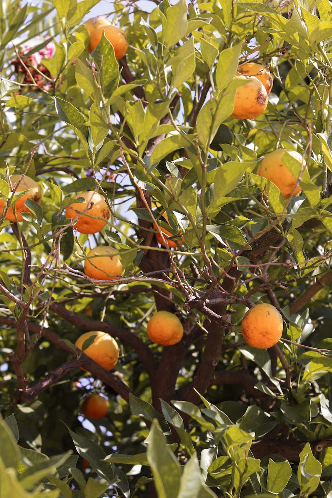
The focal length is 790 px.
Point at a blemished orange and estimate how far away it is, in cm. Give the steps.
Location: (280, 171)
Edges: (270, 152), (293, 196)
Size in the image = sqrt((293 - 270)^2 + (196 - 152)^2) = 50 px
True size ≈ 7.8 cm
Distance from the camera = focal length * true size / size in the image = 790 * 7.8 / 50 = 123.2 cm
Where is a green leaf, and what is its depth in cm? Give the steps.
Location: (107, 65)
Edges: (102, 33), (110, 96)
Size in the image = sqrt((110 - 102)^2 + (96 - 33)^2) = 64 px
True size ≈ 8.8 cm
Distance from the camera = focal length * true size / size in the image = 790 * 8.8 / 64 = 108.6 cm
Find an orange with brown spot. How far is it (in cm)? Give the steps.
Location: (262, 326)
Edges: (256, 347), (268, 304)
Size in the image = sqrt((268 - 256)^2 + (347 - 304)^2) = 45 px
True size ≈ 7.0 cm
Distance from the camera = focal length * true size / size in the image = 790 * 7.0 / 45 = 122.9 cm
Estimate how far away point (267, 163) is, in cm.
123.8
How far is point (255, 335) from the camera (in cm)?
119.9
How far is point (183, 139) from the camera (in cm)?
107.1
